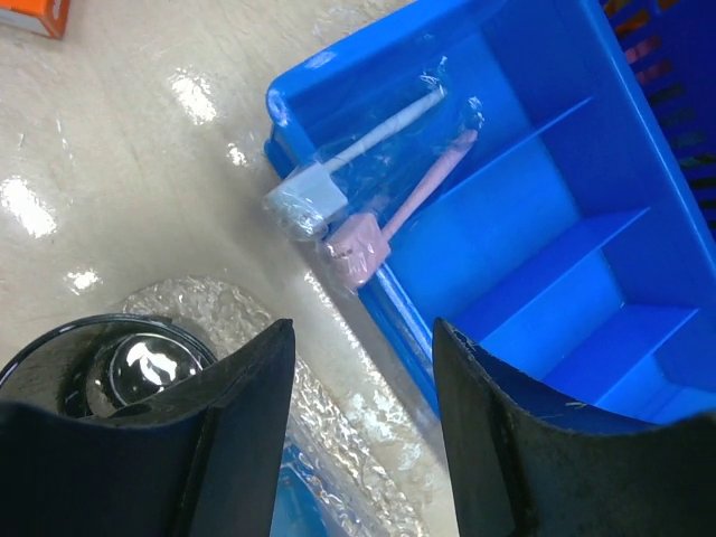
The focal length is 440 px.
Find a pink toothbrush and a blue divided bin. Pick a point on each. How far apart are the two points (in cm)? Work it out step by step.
Pink toothbrush: pixel (359, 248), depth ≈ 18.4 cm
Blue divided bin: pixel (563, 246), depth ≈ 31.0 cm
Difference across the image ≈ 14.2 cm
Depth difference = 31.0 − 18.4 = 12.6 cm
Straight-line distance = √(difference across the image² + depth difference²) = √(14.2² + 12.6²) = 19.0 cm
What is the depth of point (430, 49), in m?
0.27
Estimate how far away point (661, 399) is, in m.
0.35
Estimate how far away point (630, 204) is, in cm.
29.6
